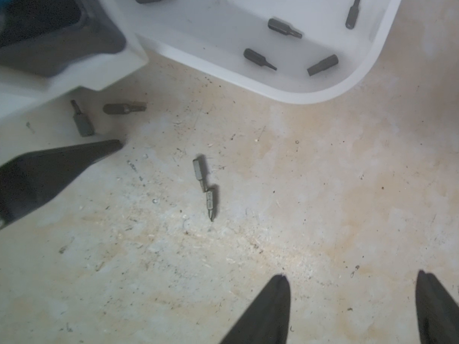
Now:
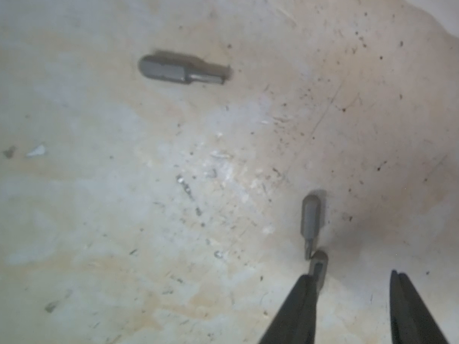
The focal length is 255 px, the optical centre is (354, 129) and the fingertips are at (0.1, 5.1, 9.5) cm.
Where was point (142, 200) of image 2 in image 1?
[110, 177]
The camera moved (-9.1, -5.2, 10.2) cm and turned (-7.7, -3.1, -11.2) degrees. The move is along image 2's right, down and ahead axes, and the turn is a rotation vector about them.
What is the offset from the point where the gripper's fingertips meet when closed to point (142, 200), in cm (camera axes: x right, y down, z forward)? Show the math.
In image 1: (110, 177)
Lens distortion: small
With the camera's turn undone = (110, 177) rotated by (7.7, 3.1, 11.2) degrees = (135, 97)
Disparity in y = 97 - 200 = -103 px
Pixels from centre = 97 - 129 = -32 px
Depth = (focal length * move down - pixels from centre * move ahead) / disparity = (255 * (-5.2) - (-32) * 10.2) / (-103) = (-1326 - (-326.4)) / (-103) = -999.6 / (-103) = 9.7 cm
Right of the camera ~ -8.1 cm
Down from the camera ~ 2.5 cm
Offset = (right, down, depth) - fingertips = (-8.1, 2.5, 9.7) - (0.1, 5.1, 9.5) = (-8.2, -2.6, 0.2) cm
Is that point where the fingertips would close? no
